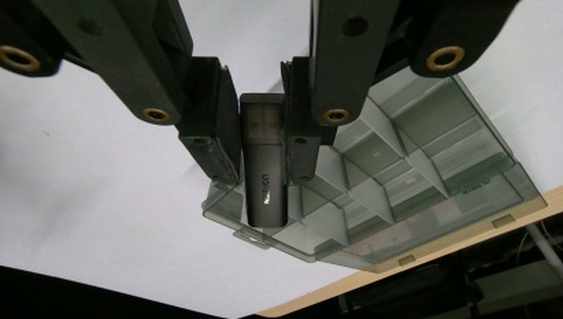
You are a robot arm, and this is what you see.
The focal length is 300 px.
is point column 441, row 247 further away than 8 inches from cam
Yes.
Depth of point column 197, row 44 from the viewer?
About 7.1 inches.
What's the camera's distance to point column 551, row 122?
About 8.9 inches.
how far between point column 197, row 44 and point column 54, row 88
About 4.3 inches.
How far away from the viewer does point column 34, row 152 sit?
About 9.6 inches.
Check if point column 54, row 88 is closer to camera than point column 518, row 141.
Yes.
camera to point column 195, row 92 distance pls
About 3.2 inches.
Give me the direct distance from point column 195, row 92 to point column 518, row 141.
About 10.6 inches.
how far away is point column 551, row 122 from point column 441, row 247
About 7.0 inches.
